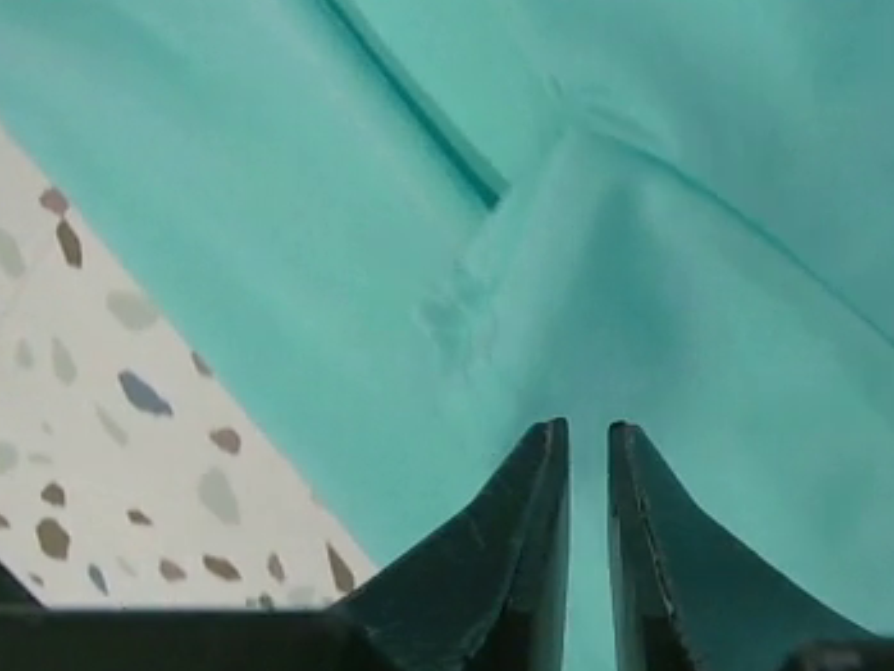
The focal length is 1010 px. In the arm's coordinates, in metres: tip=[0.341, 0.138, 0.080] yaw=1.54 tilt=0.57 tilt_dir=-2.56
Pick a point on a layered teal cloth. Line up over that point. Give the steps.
Layered teal cloth: pixel (774, 80)
Where the gripper would land: (701, 289)
Error right in the picture ~ 0.011 m
Error up in the picture ~ 0.042 m
Picture right, in the arm's axes = (cos(yaw), sin(yaw)) = (cos(1.54), sin(1.54)) = (0.031, 1.000)
Picture up, in the arm's axes = (-sin(yaw), cos(yaw)) = (-1.000, 0.031)
Move = error right * picture right + error up * picture up = 0.011 * (0.031, 1.000) + 0.042 * (-1.000, 0.031) = (-0.042, 0.012) m
New position = tip + move = (0.341, 0.138) + (-0.042, 0.012) = (0.299, 0.150) m
Distance to move = sqrt((-0.042)**2 + 0.012**2) = 0.044 m
Lined up to begin with (within 0.02 m)? 0.044 >= 0.02, so no
